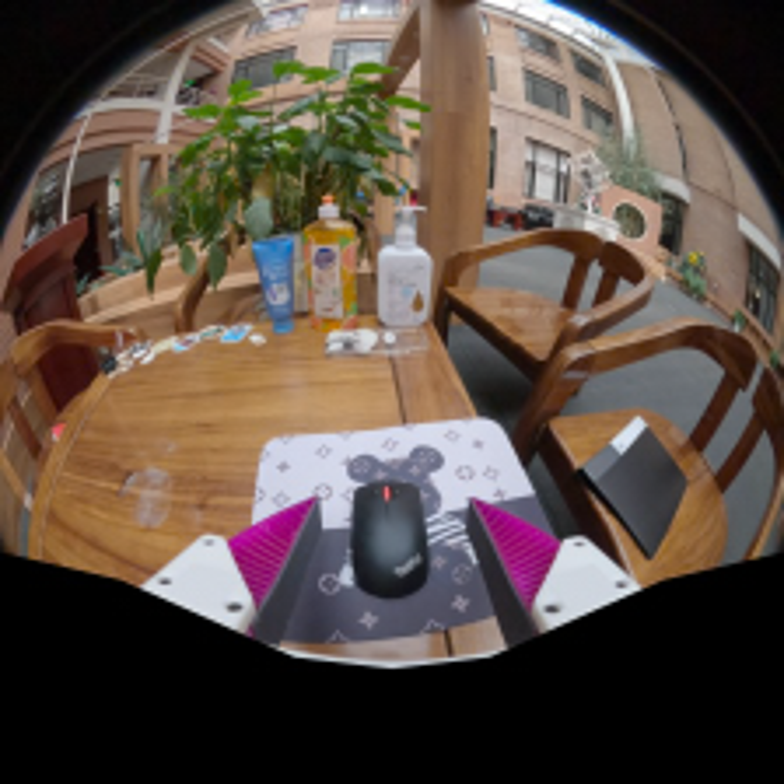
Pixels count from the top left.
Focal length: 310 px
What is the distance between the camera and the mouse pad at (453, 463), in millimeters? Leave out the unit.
282
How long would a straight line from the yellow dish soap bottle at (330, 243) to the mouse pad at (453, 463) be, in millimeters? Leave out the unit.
344
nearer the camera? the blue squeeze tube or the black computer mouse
black computer mouse
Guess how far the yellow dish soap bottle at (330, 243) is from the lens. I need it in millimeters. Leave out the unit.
405
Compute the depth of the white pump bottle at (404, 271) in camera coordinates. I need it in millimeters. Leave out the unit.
449
